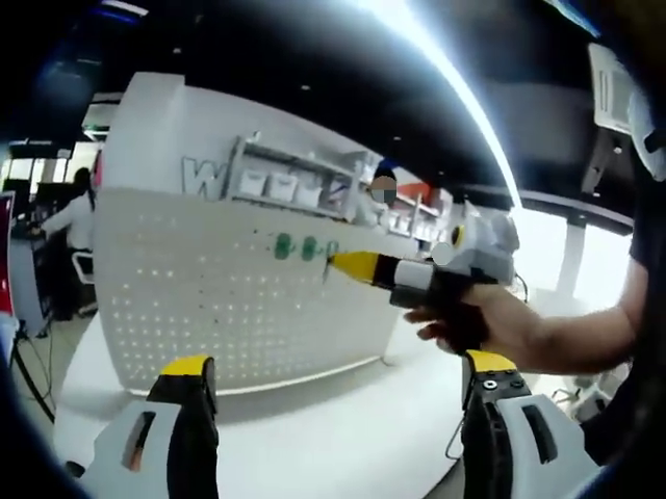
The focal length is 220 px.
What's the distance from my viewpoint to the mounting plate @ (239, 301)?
13.2 inches

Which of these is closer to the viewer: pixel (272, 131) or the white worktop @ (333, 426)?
the white worktop @ (333, 426)

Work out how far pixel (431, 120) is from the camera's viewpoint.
94.6 inches

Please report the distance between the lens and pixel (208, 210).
10.8 inches

